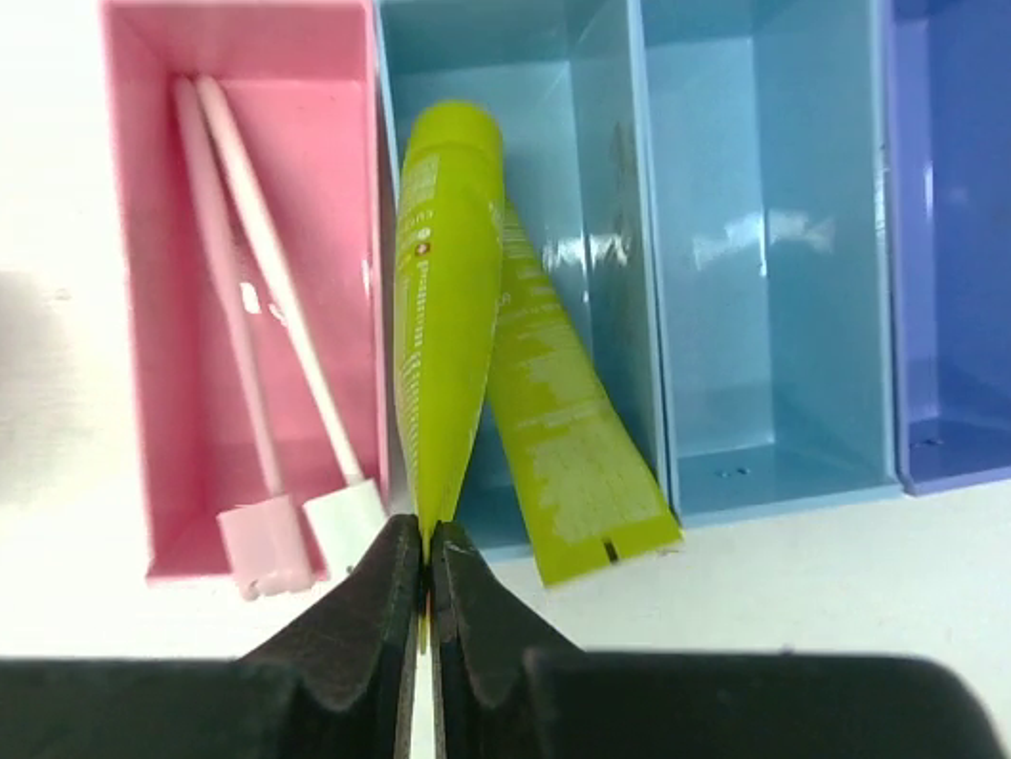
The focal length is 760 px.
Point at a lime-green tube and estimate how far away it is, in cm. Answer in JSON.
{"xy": [451, 186], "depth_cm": 19.4}
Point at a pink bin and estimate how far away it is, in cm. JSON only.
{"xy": [291, 60], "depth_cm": 24.9}
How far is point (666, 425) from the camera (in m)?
0.230
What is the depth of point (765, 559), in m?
0.323
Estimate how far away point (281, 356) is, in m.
0.285
